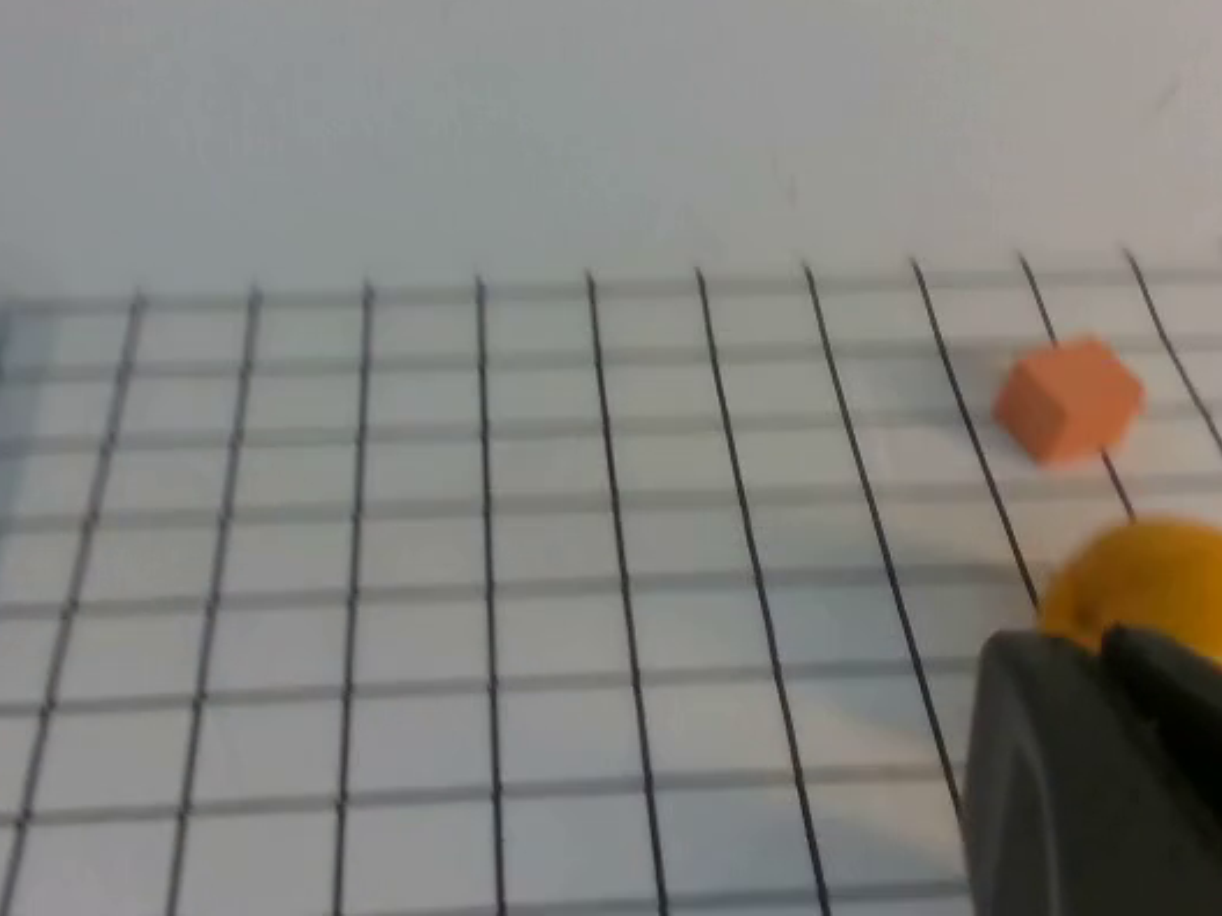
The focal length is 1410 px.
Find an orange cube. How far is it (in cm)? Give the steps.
Pixel: (1067, 397)
Edges: (1023, 447), (1116, 353)
Span in pixels = sqrt((1116 - 1023)^2 + (447 - 353)^2) = 132 px
Real span: about 5.4 cm
Distance = focal length * real span / span in pixels = 1410 * 5.4 / 132 = 57.7 cm
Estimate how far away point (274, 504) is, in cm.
56.6
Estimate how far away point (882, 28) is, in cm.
53.7
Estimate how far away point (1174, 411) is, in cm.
59.9
